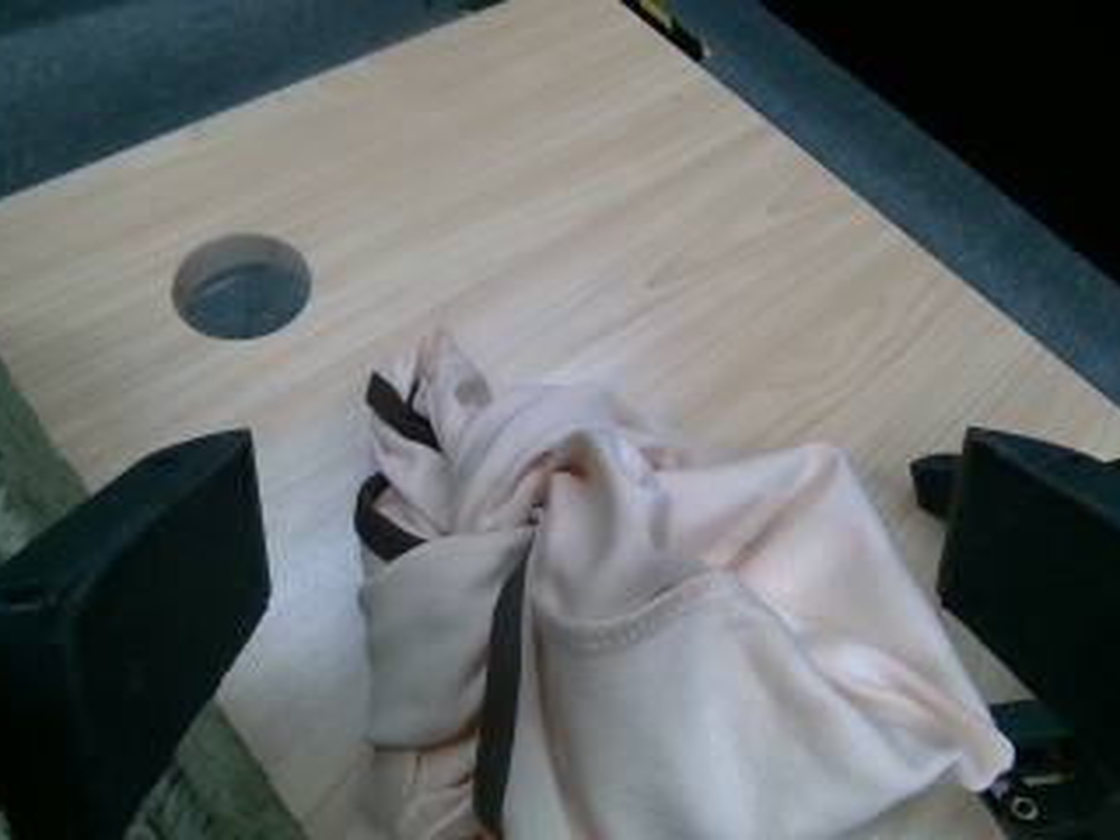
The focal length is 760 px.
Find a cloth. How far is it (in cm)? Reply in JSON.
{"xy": [610, 614], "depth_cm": 14.5}
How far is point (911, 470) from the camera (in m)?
0.266
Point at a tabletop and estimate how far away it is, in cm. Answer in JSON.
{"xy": [243, 285], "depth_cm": 29.7}
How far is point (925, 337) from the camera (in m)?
0.316
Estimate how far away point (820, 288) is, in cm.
32.2
